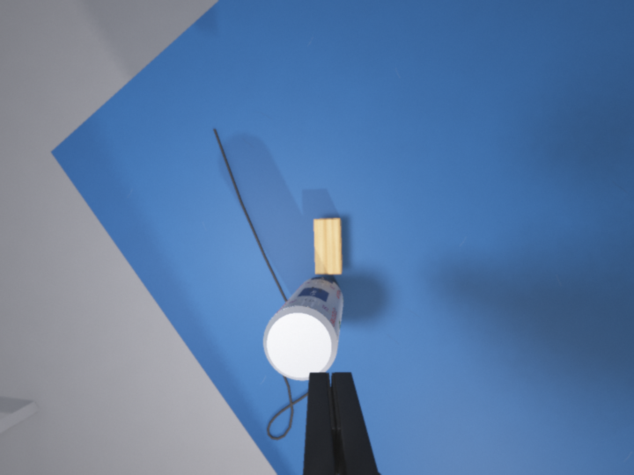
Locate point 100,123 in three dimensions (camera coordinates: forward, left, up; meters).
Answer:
(0.366, 0.263, 0.139)

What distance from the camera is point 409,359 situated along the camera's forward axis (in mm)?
331

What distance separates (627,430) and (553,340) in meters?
0.115

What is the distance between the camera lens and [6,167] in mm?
1427

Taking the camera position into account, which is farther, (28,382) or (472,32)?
(28,382)

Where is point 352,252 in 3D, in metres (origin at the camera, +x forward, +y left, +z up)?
(0.335, -0.040, -0.016)

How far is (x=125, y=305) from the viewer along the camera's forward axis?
1378 mm

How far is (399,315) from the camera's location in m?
0.331

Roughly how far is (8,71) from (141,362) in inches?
58.92

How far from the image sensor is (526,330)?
31.6 cm

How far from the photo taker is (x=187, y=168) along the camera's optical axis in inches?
13.95

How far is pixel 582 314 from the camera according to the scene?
12.17 inches

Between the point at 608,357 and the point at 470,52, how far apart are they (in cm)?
34.5

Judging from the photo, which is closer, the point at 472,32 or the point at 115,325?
the point at 472,32

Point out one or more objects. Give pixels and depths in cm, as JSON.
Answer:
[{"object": "can", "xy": [305, 330], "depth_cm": 20.7}, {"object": "block", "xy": [328, 245], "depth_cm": 30.7}]

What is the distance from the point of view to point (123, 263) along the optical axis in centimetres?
137.2

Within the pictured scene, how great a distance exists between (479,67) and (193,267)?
0.384 meters
